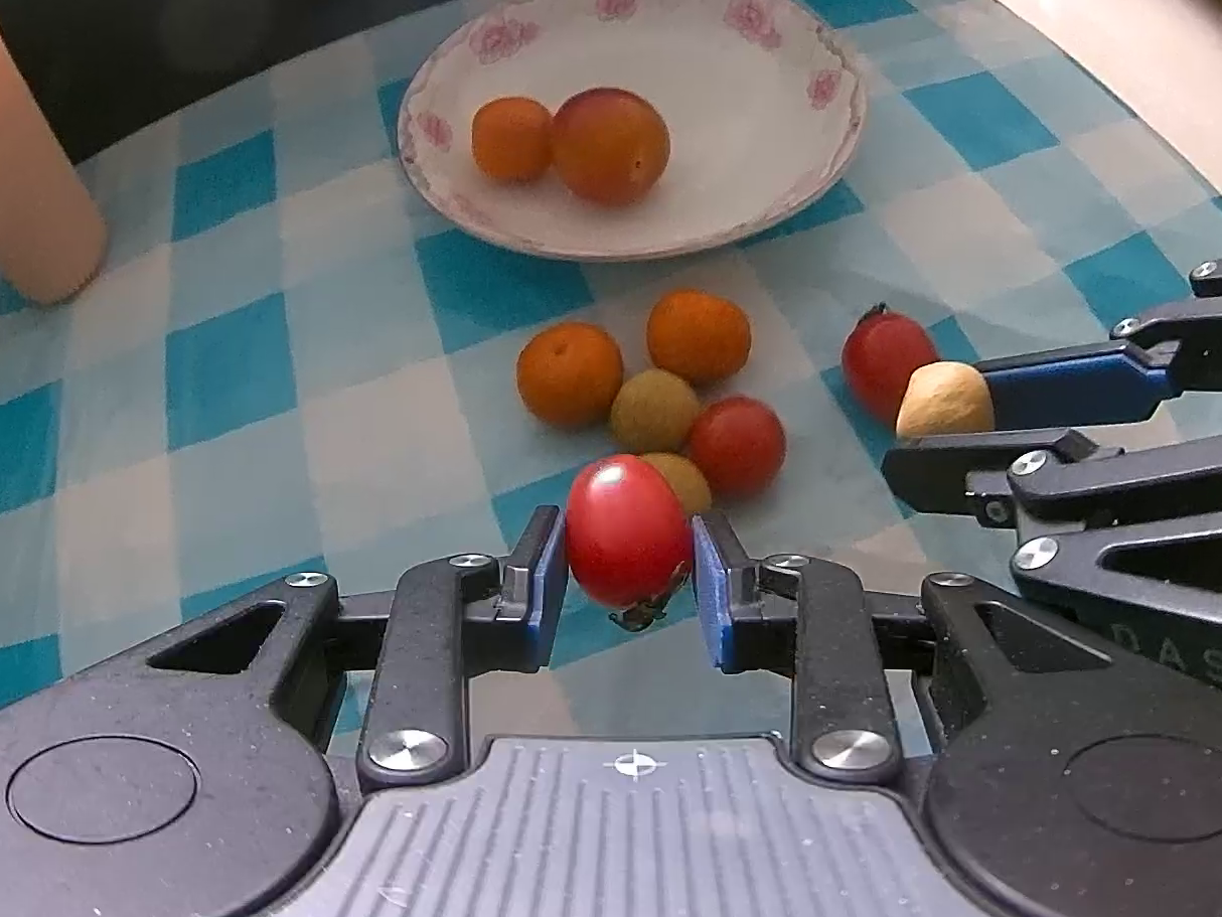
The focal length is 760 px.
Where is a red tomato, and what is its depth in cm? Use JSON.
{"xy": [627, 529], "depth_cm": 14.5}
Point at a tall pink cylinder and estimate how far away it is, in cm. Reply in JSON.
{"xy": [23, 202], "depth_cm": 23.7}
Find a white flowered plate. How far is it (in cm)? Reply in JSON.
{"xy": [756, 90], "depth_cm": 30.9}
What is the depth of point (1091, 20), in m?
0.889
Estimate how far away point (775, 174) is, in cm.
27.9
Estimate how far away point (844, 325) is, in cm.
25.3
